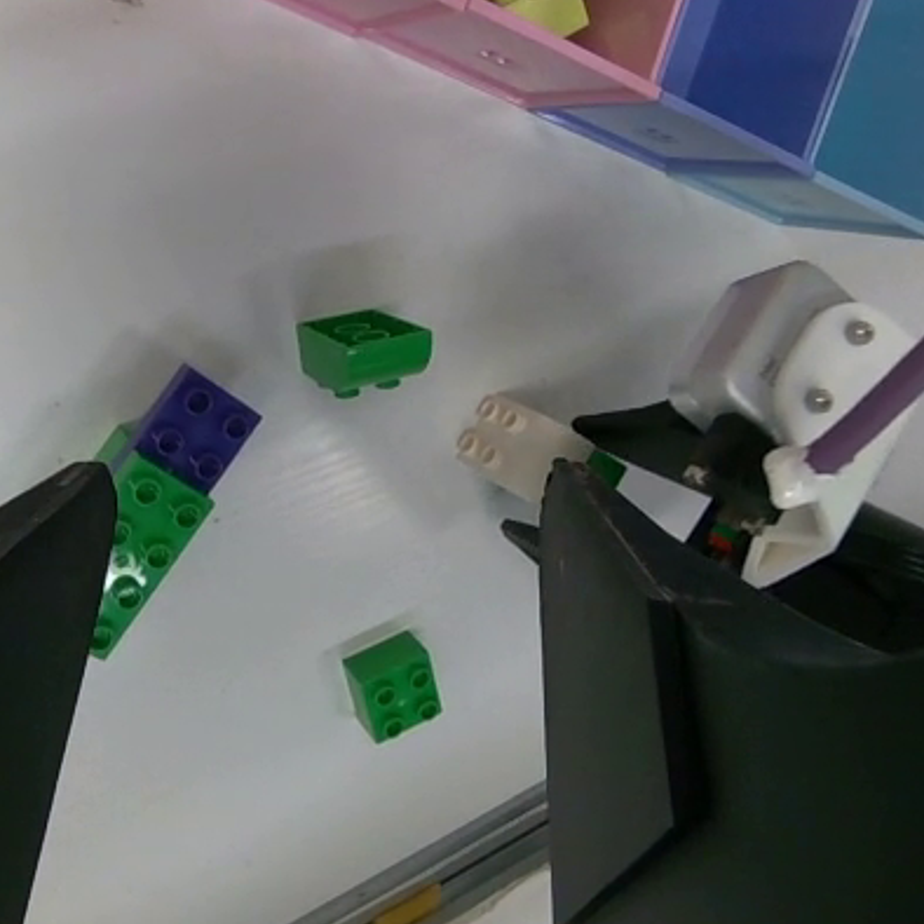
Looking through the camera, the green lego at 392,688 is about 14.4 inches away.
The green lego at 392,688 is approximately 1.3 inches in width.
